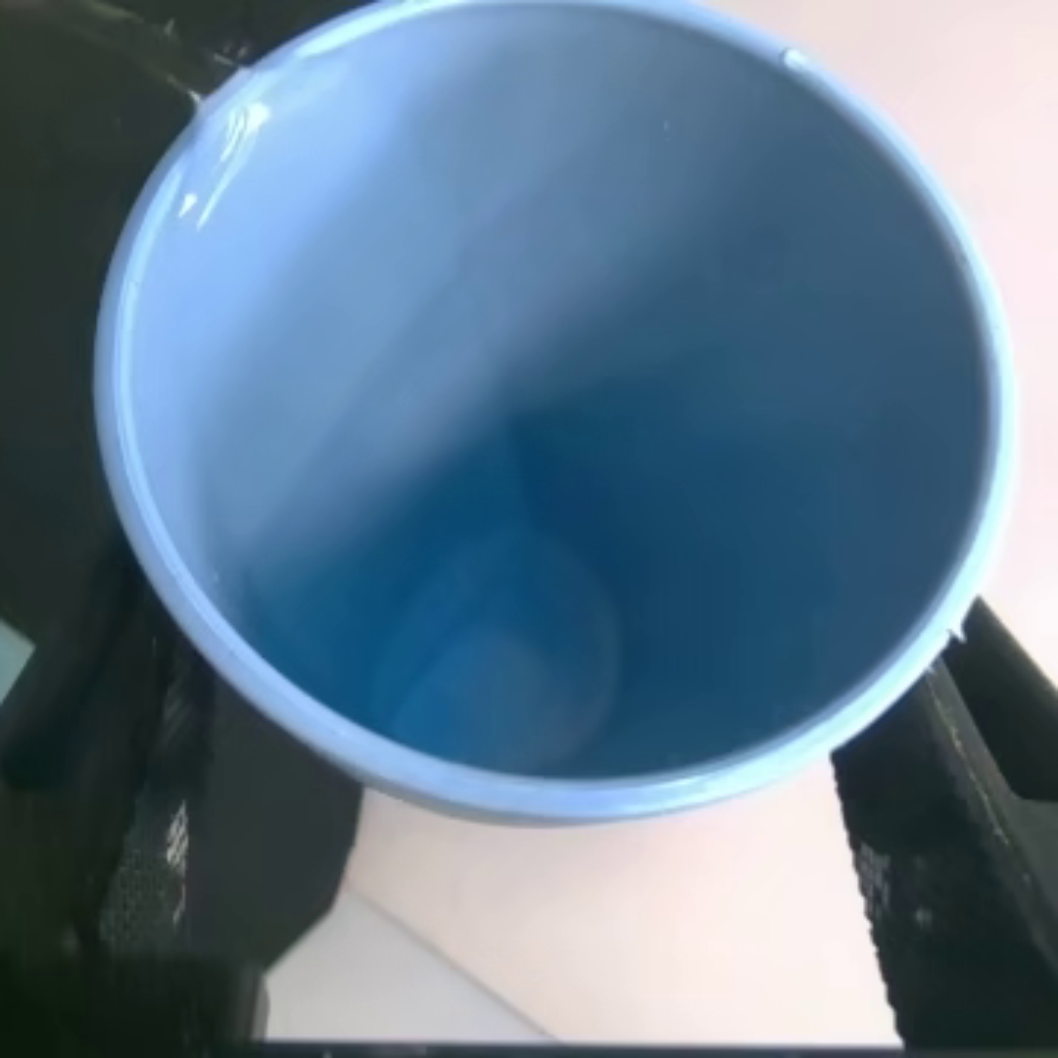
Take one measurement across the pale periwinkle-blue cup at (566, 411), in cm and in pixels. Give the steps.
True size ≈ 7.5 cm
Opposite edges: (98, 411), (1000, 411)
Size in pixels = 1000 - 98 = 902 px
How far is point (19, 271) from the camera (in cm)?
28.7
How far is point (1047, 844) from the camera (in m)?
0.07
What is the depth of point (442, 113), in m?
0.10
